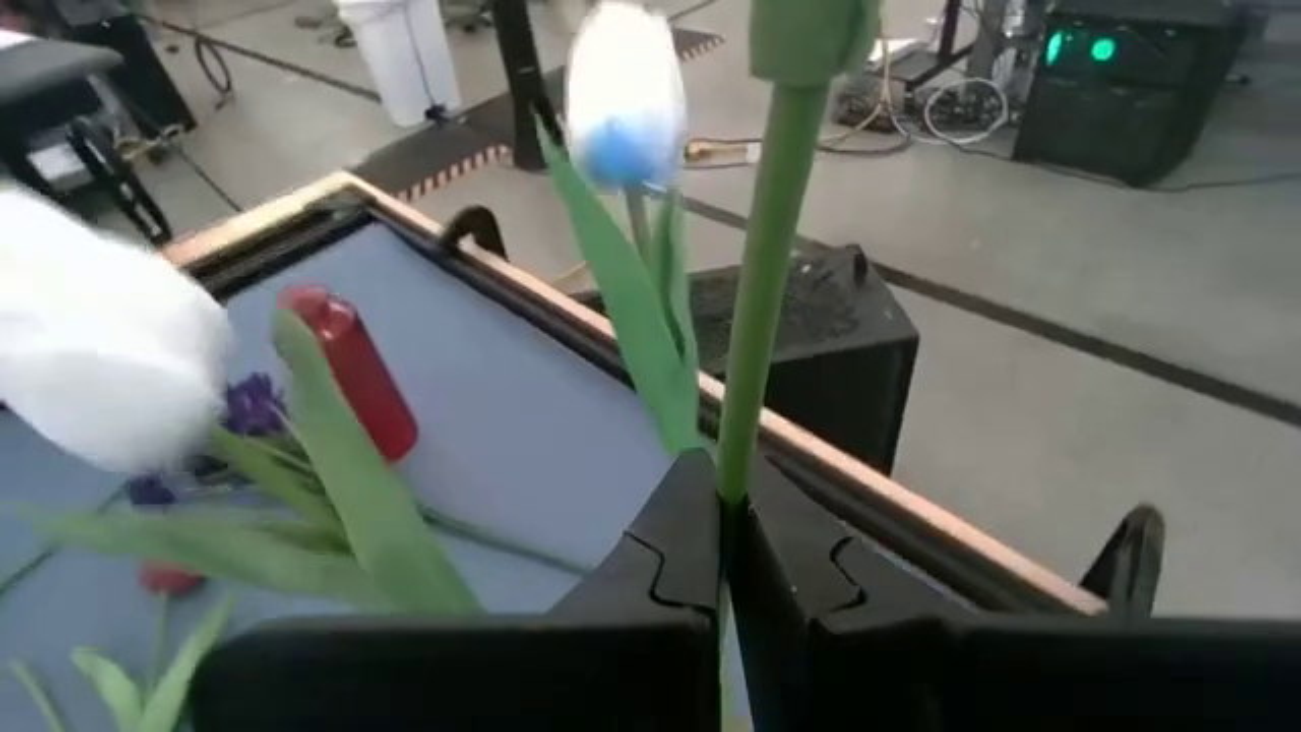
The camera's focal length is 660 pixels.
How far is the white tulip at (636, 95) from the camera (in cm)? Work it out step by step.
Real size ≈ 3.2 cm
Edges: (566, 95), (684, 95)
Apparent size = 684 − 566 = 118 px
Distance = focal length × real size / apparent size = 660 × 3.2 / 118 = 17.9 cm
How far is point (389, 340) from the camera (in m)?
0.578
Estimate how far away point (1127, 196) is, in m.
2.197
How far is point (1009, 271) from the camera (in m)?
1.967
